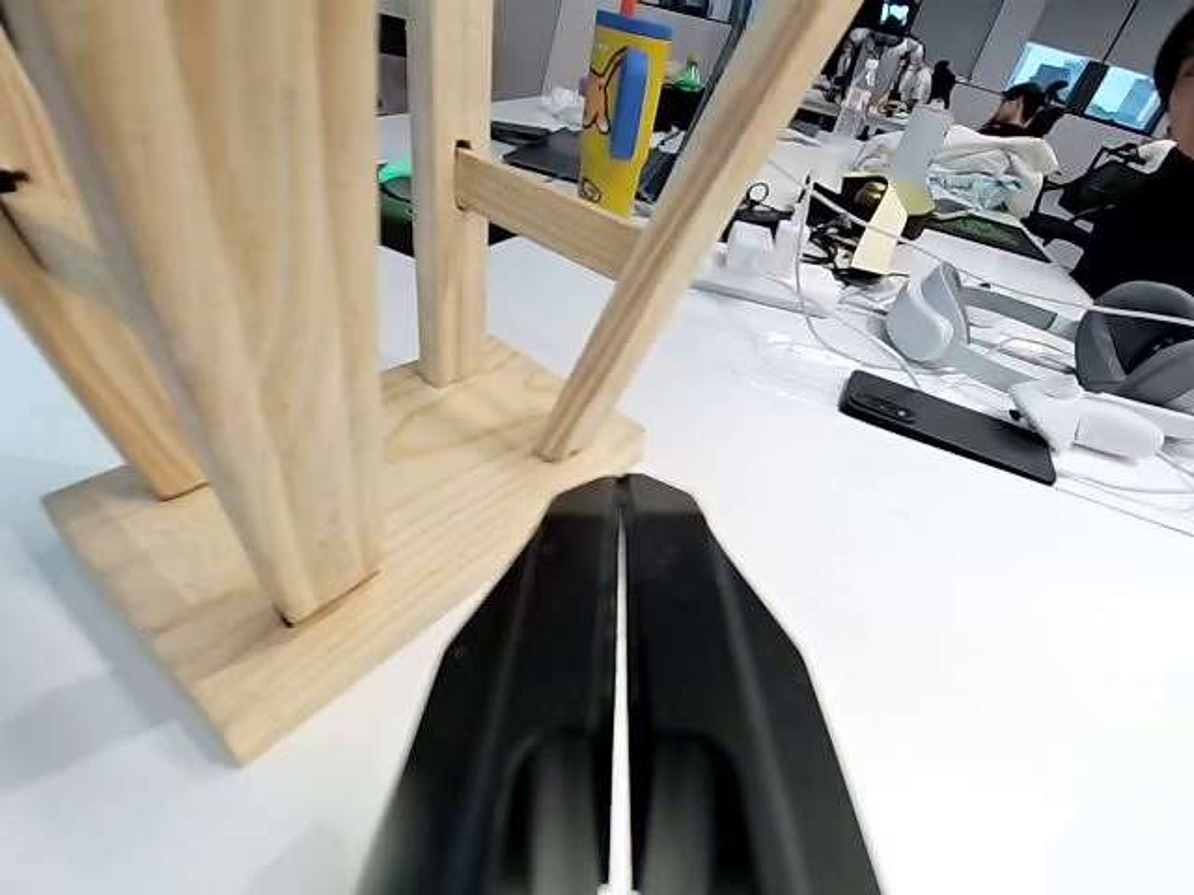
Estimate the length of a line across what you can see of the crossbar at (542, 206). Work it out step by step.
Actual size: about 2.5 cm
Endpoints: (528, 237), (553, 183)
Size in the image = sqrt((553 - 528)^2 + (237 - 183)^2) = 60 px
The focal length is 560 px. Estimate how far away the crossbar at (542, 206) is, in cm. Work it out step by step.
Distance = focal length * actual size / size in the image = 560 * 2.5 / 60 = 23.3 cm
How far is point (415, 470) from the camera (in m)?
0.269
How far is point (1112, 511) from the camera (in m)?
0.401
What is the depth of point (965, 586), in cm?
31.5
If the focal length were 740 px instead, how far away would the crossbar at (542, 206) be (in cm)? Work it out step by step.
Distance = focal length * actual size / size in the image = 740 * 2.5 / 60 = 30.8 cm
